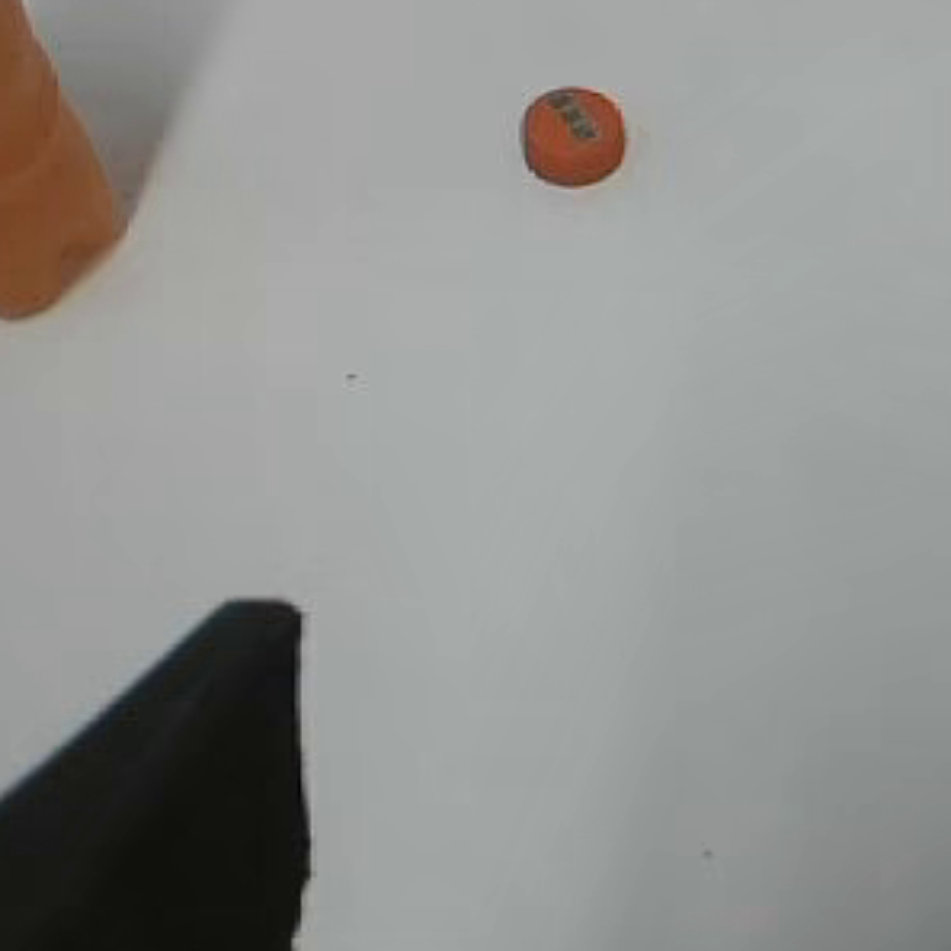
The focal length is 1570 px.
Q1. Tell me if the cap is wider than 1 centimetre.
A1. Yes

